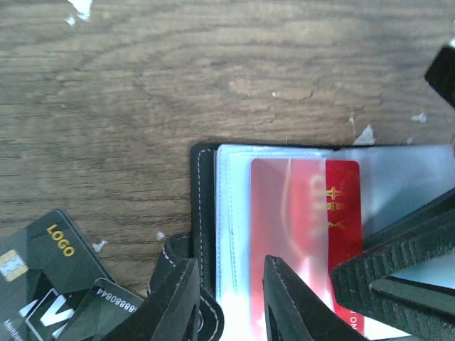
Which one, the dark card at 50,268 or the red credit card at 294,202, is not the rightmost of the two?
the dark card
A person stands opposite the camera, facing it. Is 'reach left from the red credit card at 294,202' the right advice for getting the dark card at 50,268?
no
